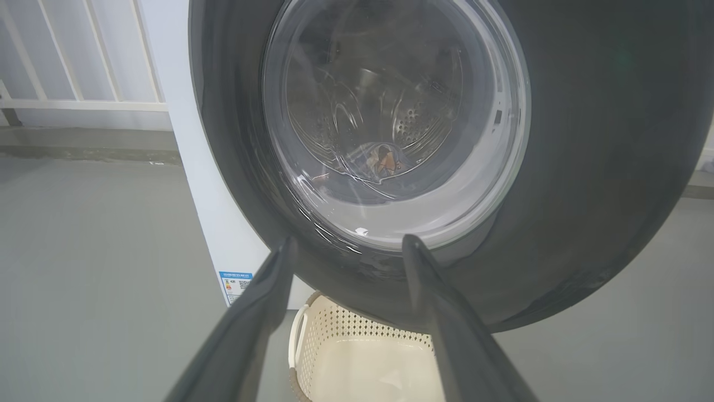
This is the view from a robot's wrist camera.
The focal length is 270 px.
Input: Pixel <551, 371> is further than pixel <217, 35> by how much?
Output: 22.4 cm more distance.
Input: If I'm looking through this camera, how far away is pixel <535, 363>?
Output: 52.5 cm from the camera.
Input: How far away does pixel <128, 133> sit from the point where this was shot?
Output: The camera is 114.2 cm from pixel <128, 133>.
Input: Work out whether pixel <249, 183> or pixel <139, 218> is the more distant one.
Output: Pixel <139, 218>, it's more distant.
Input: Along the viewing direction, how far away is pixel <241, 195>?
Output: That's 39.4 cm.
